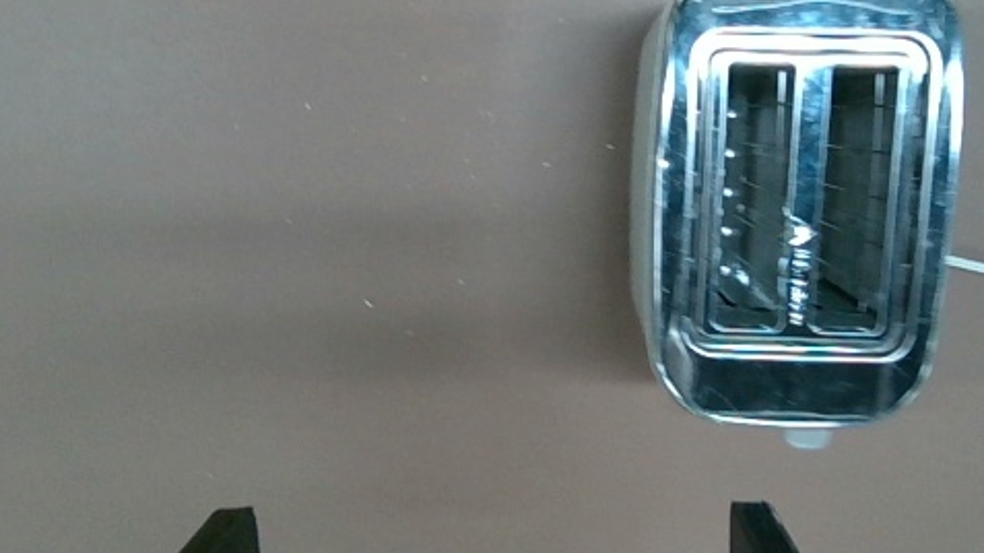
Relative to where the gripper currently aims, the toaster lies fourteen centimetres right and four centimetres up.
Only counting the approach direction, the toaster is forward of the fingertip plane by twenty-five centimetres.
